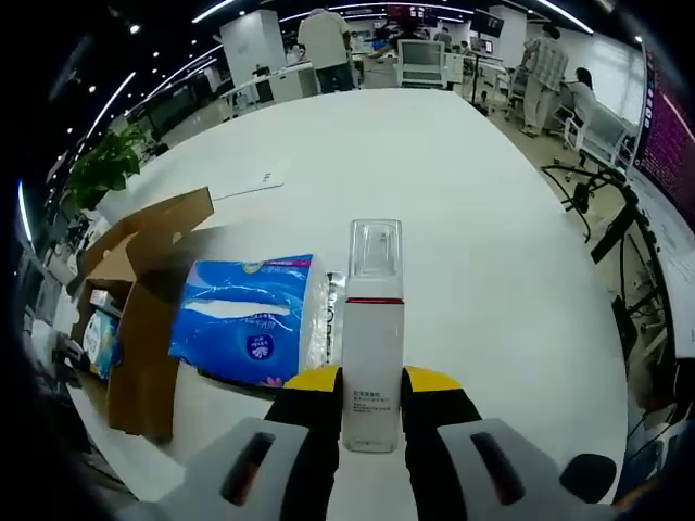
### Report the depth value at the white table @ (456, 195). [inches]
Close to 11 inches.

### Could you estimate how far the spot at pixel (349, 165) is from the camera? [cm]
34 centimetres or so.

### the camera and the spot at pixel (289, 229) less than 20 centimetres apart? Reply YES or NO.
NO

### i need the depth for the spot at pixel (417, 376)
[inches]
Around 4 inches.

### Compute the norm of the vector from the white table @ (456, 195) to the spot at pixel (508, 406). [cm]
My estimate is 25 centimetres.

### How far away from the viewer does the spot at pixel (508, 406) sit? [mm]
137 millimetres or so.

